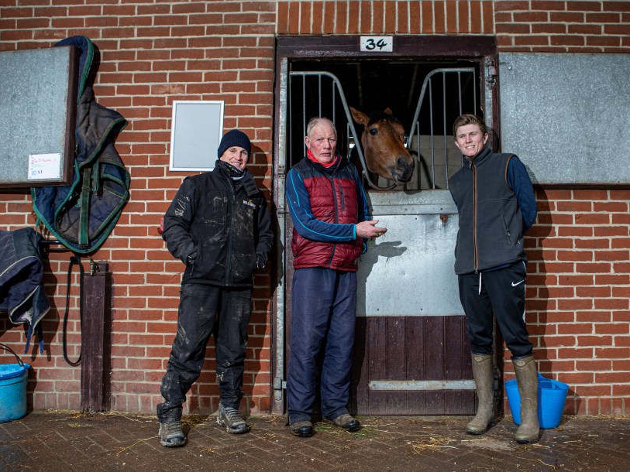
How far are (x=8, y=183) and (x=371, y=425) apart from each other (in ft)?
10.9

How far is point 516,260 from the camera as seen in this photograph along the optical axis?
3269 mm

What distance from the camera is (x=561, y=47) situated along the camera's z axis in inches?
159

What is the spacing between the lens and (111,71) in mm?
4237

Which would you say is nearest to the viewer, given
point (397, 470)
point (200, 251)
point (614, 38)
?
point (397, 470)

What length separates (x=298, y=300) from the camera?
3.58 meters

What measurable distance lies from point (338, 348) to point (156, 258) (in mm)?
1589

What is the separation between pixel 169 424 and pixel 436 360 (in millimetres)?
1971

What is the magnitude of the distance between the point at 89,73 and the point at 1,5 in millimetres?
983

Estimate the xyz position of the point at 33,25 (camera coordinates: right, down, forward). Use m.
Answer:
(-2.29, -1.72, 4.33)

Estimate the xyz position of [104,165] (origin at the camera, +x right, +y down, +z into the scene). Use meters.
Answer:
(-1.65, -0.55, 4.13)

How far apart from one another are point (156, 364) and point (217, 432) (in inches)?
32.5

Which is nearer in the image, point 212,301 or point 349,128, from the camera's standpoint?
point 212,301

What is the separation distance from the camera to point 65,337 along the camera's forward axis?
13.4 feet

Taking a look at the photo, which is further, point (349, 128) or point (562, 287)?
point (349, 128)

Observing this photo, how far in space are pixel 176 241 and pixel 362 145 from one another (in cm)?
248

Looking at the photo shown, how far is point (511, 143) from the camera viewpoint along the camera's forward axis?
3948 millimetres

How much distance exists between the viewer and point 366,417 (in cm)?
390

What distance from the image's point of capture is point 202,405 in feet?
13.1

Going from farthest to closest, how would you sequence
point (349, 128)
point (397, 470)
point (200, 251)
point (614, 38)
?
point (349, 128) > point (614, 38) > point (200, 251) > point (397, 470)

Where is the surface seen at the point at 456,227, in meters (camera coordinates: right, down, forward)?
(1.09, -0.06, 3.97)

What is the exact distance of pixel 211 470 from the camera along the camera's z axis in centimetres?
291

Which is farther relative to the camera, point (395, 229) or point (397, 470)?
point (395, 229)
